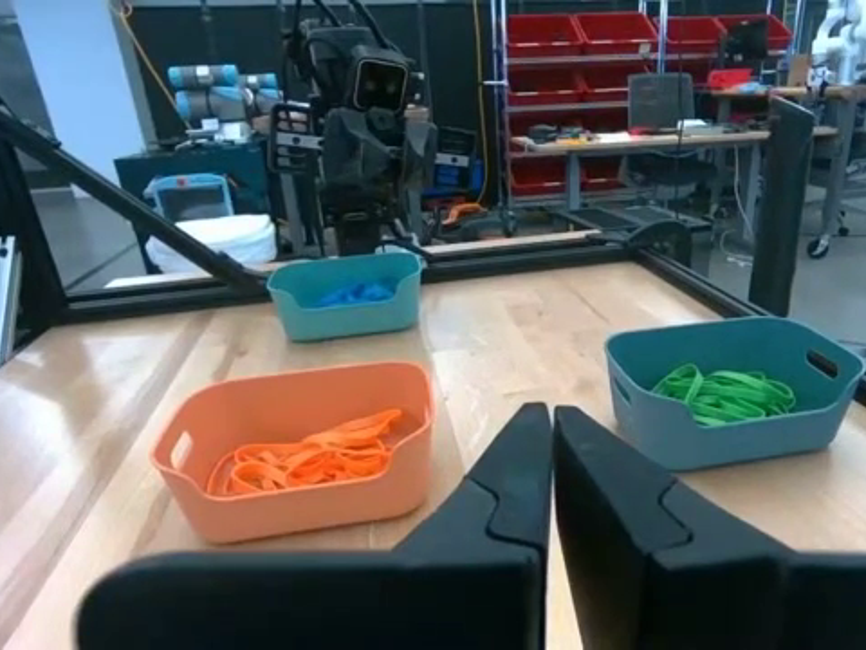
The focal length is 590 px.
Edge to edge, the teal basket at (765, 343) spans one hundred fifty-four millimetres.
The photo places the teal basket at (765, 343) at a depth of four hundred forty-two millimetres.
